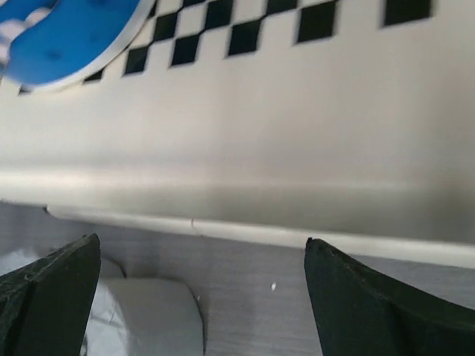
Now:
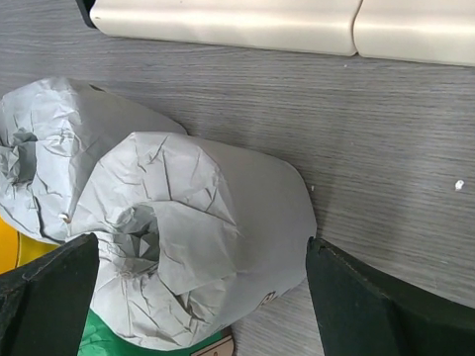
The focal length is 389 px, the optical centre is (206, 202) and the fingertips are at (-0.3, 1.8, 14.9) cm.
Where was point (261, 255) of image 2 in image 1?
[150, 344]
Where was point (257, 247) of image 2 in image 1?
[143, 340]
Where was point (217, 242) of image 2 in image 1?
[116, 339]
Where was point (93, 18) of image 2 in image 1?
[49, 209]
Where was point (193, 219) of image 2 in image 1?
[103, 328]
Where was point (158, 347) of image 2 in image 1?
out of view
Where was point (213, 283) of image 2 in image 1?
out of view
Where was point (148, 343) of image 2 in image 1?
out of view
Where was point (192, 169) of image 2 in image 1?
[102, 300]
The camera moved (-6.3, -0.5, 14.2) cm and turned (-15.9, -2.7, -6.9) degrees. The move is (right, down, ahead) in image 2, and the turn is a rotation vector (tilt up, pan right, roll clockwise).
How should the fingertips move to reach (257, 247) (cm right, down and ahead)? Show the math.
Same point in image 1: (143, 340)
Lens distortion: small
Without the rotation = (143, 340) rotated by (15.9, 2.7, 6.9) degrees = (156, 220)
Disparity in x = 156 - 257 = -101 px
Pixels from centre = 156 - 206 = -50 px
Depth = (focal length × move right - pixels from centre × move ahead) / disparity = (389 × (-6.3) - (-50) × 14.2) / (-101) = (-2450.7 - (-710)) / (-101) = -1740.7 / (-101) = 17.2 cm
Right of the camera = (x - centre x) × depth / focal length = (257 - 206) × 17.2 / 389 = 2.3 cm
Down from the camera = (y - centre y) × depth / focal length = (247 - 202) × 17.2 / 389 = 2.0 cm
From the fingertips = (right, down, depth) - fingertips = (2.3, 2.0, 17.2) - (-0.3, 1.8, 14.9) = (2.6, 0.2, 2.3) cm
Would closing now pinch that exact spot? no
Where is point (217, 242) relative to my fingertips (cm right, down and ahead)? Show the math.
Same point in image 1: (116, 339)
Lens distortion: small
Without the rotation = (116, 339) rotated by (15.9, 2.7, 6.9) degrees = (131, 215)
Disparity in x = 131 - 217 = -86 px
Pixels from centre = 131 - 206 = -75 px
Depth = (focal length × move right - pixels from centre × move ahead) / disparity = (389 × (-6.3) - (-75) × 14.2) / (-86) = (-2450.7 - (-1065)) / (-86) = -1385.7 / (-86) = 16.1 cm
Right of the camera = (x - centre x) × depth / focal length = (217 - 206) × 16.1 / 389 = 0.5 cm
Down from the camera = (y - centre y) × depth / focal length = (242 - 202) × 16.1 / 389 = 1.7 cm
From the fingertips = (right, down, depth) - fingertips = (0.5, 1.7, 16.1) - (-0.3, 1.8, 14.9) = (0.8, -0.1, 1.2) cm
Would closing now pinch that exact spot? maybe
